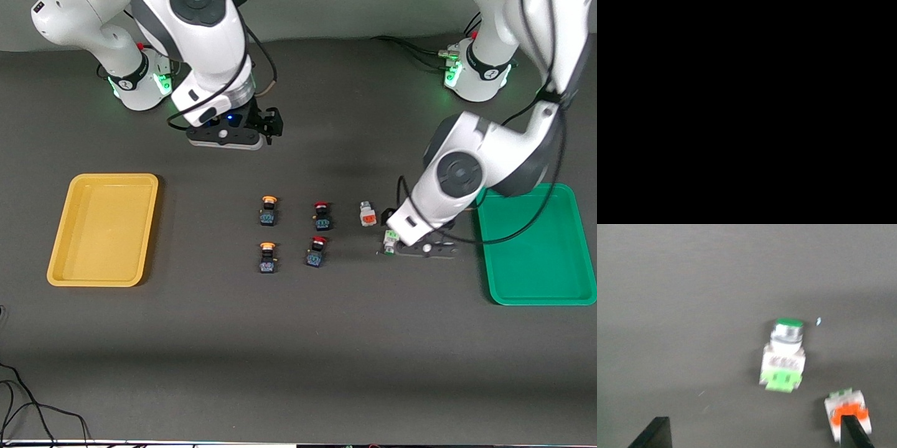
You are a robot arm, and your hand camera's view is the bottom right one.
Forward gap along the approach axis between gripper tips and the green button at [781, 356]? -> 4.3 inches
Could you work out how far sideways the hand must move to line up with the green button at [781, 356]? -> 0.6 inches right
